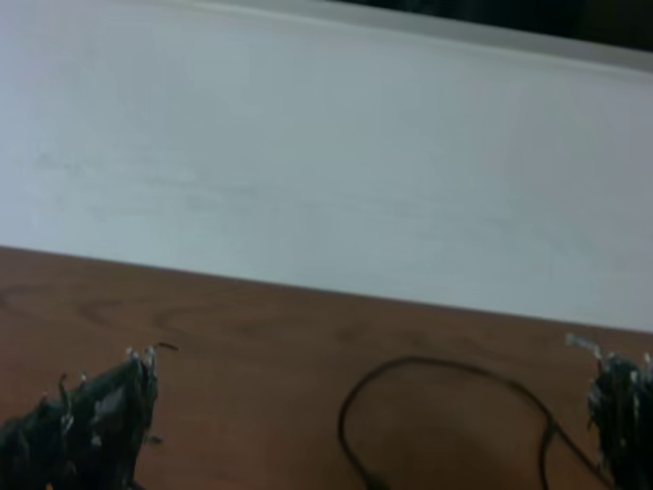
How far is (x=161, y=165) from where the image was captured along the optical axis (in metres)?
0.592

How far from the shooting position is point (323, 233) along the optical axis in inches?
24.37

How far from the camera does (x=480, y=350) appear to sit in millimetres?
587

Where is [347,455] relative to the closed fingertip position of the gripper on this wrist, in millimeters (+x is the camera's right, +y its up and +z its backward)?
(14, -176, -346)

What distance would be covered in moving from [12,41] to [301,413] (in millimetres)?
535

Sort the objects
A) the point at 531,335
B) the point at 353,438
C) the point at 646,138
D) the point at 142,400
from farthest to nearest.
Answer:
1. the point at 531,335
2. the point at 646,138
3. the point at 353,438
4. the point at 142,400

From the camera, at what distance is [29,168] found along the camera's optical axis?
2.019ft

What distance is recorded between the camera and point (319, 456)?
17.29 inches

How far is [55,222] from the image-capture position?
2.149 ft

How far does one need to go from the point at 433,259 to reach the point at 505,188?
139mm

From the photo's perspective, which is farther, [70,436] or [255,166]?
[255,166]

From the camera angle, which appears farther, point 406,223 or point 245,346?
point 406,223

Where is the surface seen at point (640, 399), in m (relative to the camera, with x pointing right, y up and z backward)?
(0.057, -0.028, -0.076)

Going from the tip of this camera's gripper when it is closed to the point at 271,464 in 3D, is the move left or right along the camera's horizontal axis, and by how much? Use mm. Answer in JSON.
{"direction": "left", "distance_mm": 60}

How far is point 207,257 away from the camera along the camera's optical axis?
0.659 m

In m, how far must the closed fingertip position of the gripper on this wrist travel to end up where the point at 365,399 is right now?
0.433

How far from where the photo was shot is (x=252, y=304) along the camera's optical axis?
62.7cm

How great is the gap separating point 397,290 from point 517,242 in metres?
0.184

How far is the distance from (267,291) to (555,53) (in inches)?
18.89

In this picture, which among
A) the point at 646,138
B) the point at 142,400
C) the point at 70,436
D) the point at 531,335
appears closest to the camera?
the point at 70,436

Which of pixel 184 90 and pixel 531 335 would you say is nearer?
pixel 184 90

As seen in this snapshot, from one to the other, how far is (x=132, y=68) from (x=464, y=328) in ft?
1.787

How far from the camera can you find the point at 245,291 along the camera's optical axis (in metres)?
0.646

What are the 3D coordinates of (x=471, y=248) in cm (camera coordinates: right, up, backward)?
(20.5, -0.5, -60.7)

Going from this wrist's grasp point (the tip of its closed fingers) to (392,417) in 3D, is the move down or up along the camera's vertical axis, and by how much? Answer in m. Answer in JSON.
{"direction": "down", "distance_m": 0.157}

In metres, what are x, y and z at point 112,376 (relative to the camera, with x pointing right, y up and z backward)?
(-0.041, -0.025, -0.089)

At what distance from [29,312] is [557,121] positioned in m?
0.686
